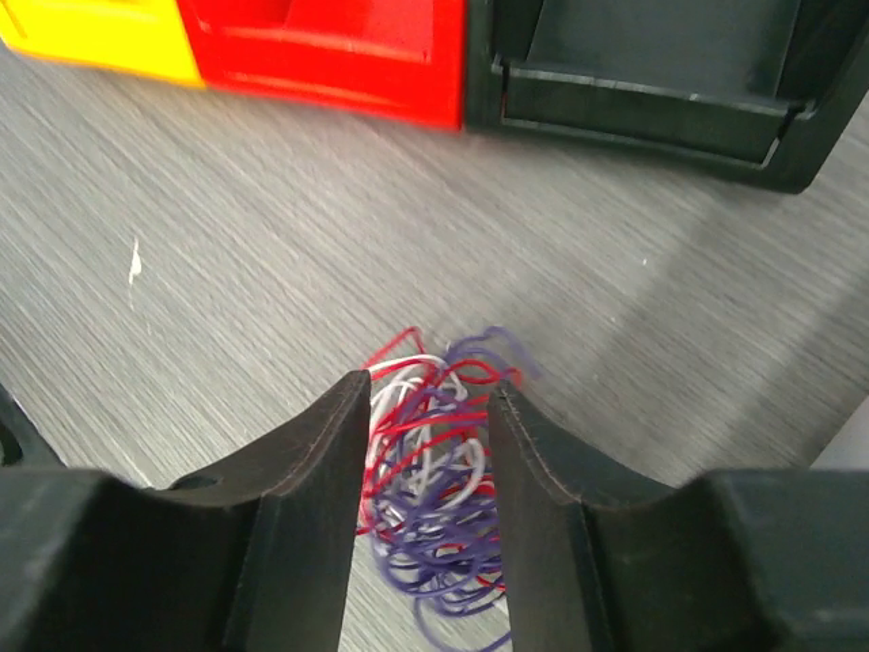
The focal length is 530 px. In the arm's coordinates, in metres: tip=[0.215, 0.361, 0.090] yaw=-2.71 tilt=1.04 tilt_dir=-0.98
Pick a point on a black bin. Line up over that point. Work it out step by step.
Black bin: at (785, 87)
Going straight down, the gripper lands at: (474, 395)
Error right in the image ≈ 0.116 m
Error up in the image ≈ 0.108 m
Image right, in the arm's axes = (cos(yaw), sin(yaw)) = (cos(-2.71), sin(-2.71)) = (-0.908, -0.418)
Image up, in the arm's axes = (-sin(yaw), cos(yaw)) = (0.418, -0.908)
Move = error right * image right + error up * image up = 0.116 * (-0.908, -0.418) + 0.108 * (0.418, -0.908) = (-0.060, -0.147) m
New position = tip + move = (0.215, 0.361) + (-0.060, -0.147) = (0.155, 0.214) m
Distance to move = sqrt((-0.060)^2 + (-0.147)^2) = 0.159 m
Lined up to begin with (within 0.02 m)? 0.159 >= 0.02, so no
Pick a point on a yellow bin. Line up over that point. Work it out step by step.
Yellow bin: at (137, 37)
Going straight down, the gripper lands at: (474, 395)
Error right in the image ≈ -0.140 m
Error up in the image ≈ 0.153 m
Image right, in the arm's axes = (cos(yaw), sin(yaw)) = (cos(-2.71), sin(-2.71)) = (-0.908, -0.418)
Image up, in the arm's axes = (-sin(yaw), cos(yaw)) = (0.418, -0.908)
Move = error right * image right + error up * image up = -0.140 * (-0.908, -0.418) + 0.153 * (0.418, -0.908) = (0.191, -0.080) m
New position = tip + move = (0.215, 0.361) + (0.191, -0.080) = (0.406, 0.281) m
Distance to move = sqrt(0.191^2 + (-0.080)^2) = 0.207 m
Lined up to begin with (within 0.02 m)? 0.207 >= 0.02, so no
